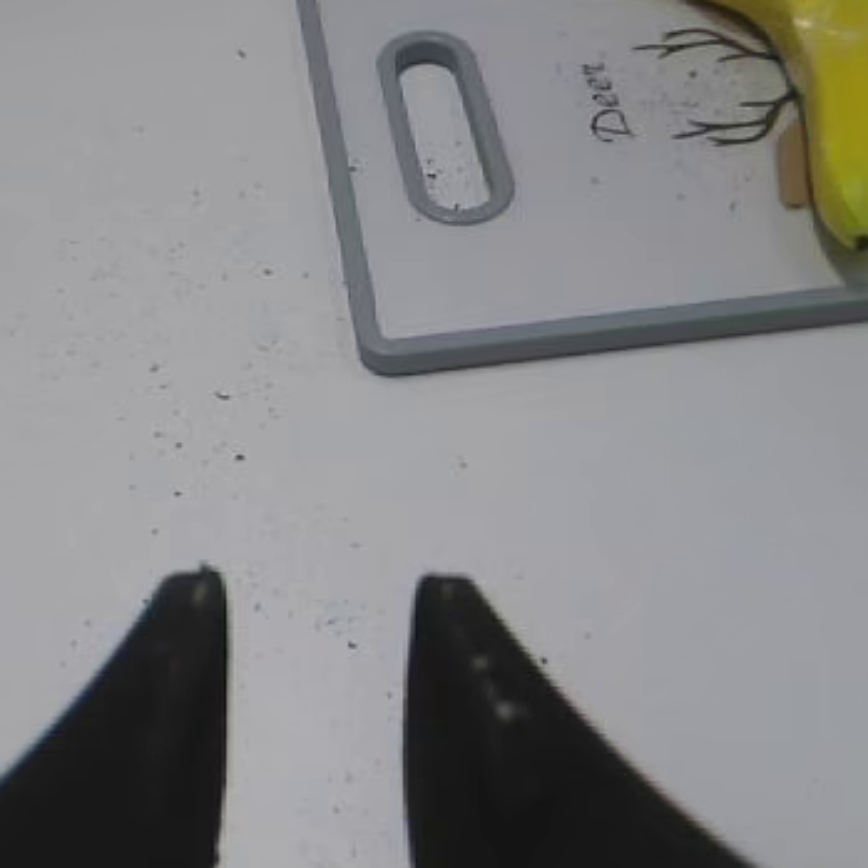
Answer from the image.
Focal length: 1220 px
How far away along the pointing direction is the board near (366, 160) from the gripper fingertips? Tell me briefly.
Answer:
The gripper's remaining advance to be level with the board near (366, 160) is 36.3 cm.
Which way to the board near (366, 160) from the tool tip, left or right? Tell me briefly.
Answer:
For alignment with the board near (366, 160), the direction of travel is right.
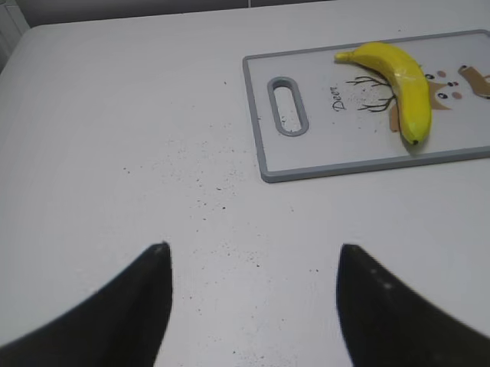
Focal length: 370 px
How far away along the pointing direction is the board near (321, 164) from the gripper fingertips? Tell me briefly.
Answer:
The gripper's remaining advance to be level with the board near (321, 164) is 29.3 cm.
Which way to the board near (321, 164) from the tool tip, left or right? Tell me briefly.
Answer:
For alignment with the board near (321, 164), the direction of travel is right.
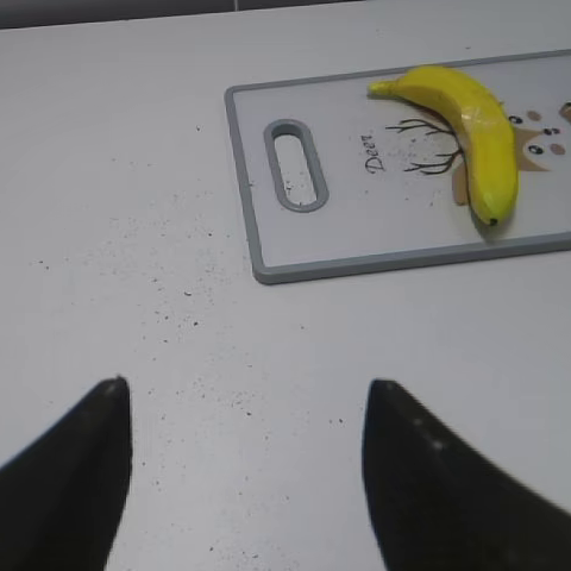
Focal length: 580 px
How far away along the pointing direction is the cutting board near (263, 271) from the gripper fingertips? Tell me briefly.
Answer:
The gripper's remaining advance to be level with the cutting board near (263, 271) is 28.2 cm.
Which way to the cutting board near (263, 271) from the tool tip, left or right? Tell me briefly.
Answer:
For alignment with the cutting board near (263, 271), the direction of travel is right.
